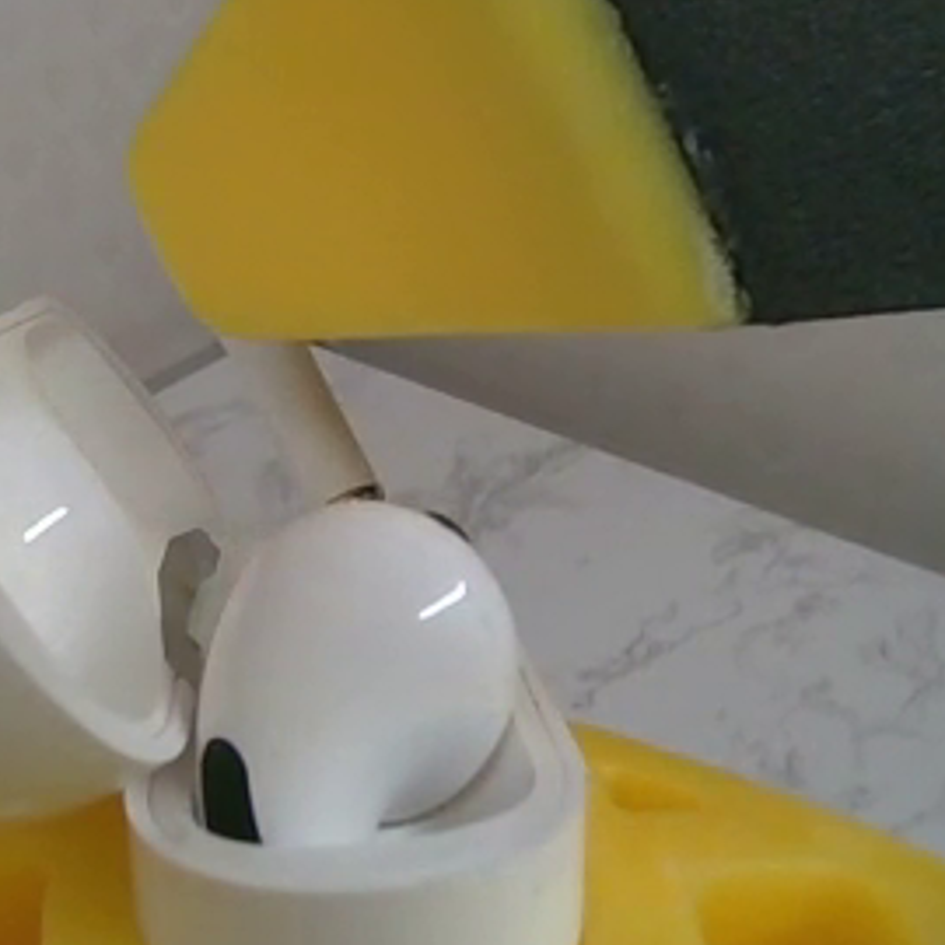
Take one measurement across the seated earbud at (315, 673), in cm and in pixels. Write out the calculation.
Physical span ~ 1.5 cm
Edge pixels: (204, 673), (519, 673)
Span in the image = 519 - 204 = 315 px
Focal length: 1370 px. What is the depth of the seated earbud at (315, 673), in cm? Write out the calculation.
Depth = focal length * physical span / span in the image = 1370 * 1.5 / 315 = 6.5 cm
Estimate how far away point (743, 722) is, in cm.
58.8
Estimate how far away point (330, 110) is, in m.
0.080
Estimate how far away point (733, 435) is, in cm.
81.2
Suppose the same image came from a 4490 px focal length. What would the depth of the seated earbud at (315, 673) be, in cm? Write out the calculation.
Depth = focal length * physical span / span in the image = 4490 * 1.5 / 315 = 21.4 cm
